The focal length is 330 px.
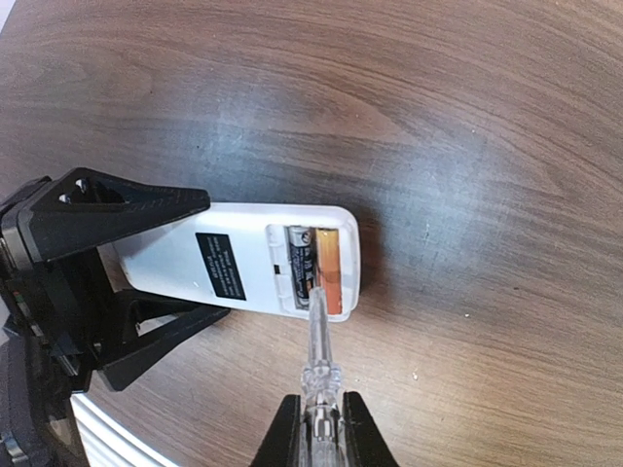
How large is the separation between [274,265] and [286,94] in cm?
9.6

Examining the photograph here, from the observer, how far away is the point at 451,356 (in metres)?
0.155

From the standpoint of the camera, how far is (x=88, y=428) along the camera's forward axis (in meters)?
0.225

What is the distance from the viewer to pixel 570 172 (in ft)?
0.451

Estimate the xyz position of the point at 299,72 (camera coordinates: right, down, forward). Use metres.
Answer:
(-0.009, -0.089, 0.170)

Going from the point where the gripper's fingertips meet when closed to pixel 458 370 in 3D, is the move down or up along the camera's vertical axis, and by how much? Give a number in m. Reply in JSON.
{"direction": "down", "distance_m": 0.019}

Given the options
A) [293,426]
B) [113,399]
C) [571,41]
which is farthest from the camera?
[113,399]

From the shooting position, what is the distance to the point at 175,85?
7.48 inches

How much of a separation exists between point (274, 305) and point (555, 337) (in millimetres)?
152

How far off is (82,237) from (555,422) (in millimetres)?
261

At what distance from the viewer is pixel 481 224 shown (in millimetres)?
151

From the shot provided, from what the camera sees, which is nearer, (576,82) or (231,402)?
(576,82)

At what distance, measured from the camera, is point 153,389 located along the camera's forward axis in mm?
201

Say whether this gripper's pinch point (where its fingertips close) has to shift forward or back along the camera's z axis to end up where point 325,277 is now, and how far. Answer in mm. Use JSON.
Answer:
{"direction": "forward", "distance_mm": 45}

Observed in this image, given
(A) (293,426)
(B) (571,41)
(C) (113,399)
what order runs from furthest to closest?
(C) (113,399), (B) (571,41), (A) (293,426)

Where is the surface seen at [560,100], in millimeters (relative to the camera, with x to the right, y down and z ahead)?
(134, -72, 137)

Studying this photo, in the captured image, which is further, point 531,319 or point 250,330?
point 250,330

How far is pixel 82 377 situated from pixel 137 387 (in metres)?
0.087

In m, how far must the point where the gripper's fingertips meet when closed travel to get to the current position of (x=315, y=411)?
0.015

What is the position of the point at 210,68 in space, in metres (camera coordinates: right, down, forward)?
(-0.066, -0.103, 0.184)

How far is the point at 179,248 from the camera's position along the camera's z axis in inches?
5.61

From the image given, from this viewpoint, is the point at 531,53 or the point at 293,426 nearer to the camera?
the point at 293,426

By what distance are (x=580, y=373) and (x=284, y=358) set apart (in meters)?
0.176

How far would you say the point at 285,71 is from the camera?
172 mm

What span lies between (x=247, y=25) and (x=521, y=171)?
0.595 ft

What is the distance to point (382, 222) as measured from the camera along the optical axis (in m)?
0.162

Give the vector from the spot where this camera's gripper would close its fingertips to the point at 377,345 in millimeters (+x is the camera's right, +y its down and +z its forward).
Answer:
(30, 5, 72)
